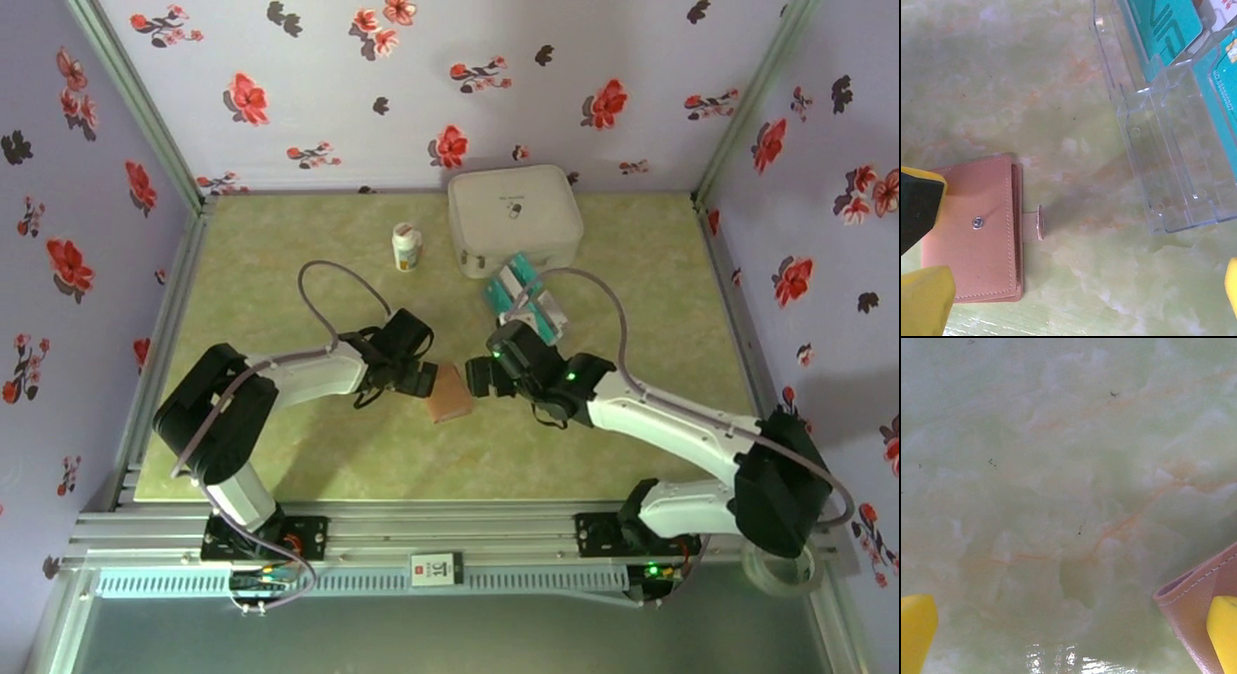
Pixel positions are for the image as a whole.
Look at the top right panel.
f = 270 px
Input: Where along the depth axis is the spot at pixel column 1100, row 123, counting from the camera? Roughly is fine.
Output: 22 centimeters
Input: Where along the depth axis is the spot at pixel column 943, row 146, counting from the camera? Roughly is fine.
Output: 24 centimeters
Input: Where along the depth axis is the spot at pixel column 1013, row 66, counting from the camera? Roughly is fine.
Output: 25 centimeters
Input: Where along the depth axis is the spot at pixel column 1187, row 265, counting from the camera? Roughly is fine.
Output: 19 centimeters
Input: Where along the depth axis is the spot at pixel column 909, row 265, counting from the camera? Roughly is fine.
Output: 22 centimeters
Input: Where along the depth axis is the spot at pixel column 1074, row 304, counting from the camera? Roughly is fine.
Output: 19 centimeters
